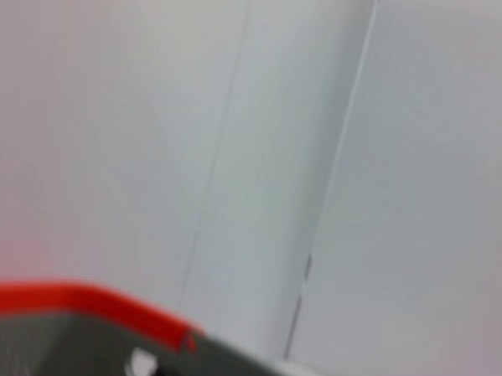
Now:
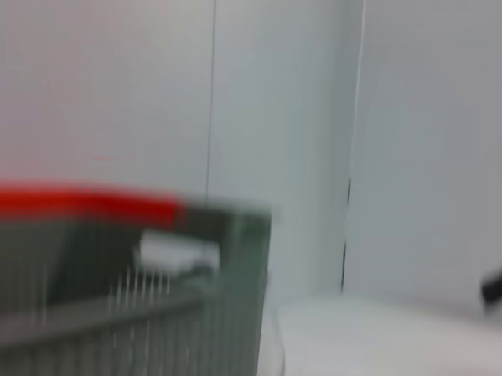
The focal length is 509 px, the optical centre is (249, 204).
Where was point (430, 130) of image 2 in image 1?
[393, 227]
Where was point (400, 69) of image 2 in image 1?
[375, 163]
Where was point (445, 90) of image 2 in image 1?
[414, 194]
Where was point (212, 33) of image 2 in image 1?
[222, 119]
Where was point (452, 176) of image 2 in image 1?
[405, 275]
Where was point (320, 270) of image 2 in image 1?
[266, 343]
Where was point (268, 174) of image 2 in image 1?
[242, 253]
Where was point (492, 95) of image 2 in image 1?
[456, 210]
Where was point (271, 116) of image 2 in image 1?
[256, 197]
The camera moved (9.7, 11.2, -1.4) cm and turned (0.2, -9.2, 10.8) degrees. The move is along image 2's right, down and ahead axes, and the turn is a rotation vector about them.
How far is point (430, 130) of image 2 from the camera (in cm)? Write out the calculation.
Same point in image 1: (393, 227)
Lens distortion: small
With the camera's turn undone = (393, 227) rotated by (-0.2, 9.2, -10.8) degrees = (488, 193)
Disparity in y = 193 - 130 = 63 px
Pixels from centre = 193 - 204 = -11 px
Depth = (focal length · move down - pixels from centre · move ahead) / disparity = (509 · 11.2 - (-11) · (-1.4)) / 63 = (5700.8 - 15.4) / 63 = 5685.4 / 63 = 90.2 cm
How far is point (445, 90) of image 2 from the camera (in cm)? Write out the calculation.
Same point in image 1: (414, 194)
Lens distortion: small
With the camera's turn undone = (414, 194) rotated by (-0.2, 9.2, -10.8) degrees = (504, 154)
Disparity in y = 154 - 90 = 64 px
Pixels from centre = 154 - 204 = -50 px
Depth = (focal length · move down - pixels from centre · move ahead) / disparity = (509 · 11.2 - (-50) · (-1.4)) / 64 = (5700.8 - 70) / 64 = 5630.8 / 64 = 88.0 cm
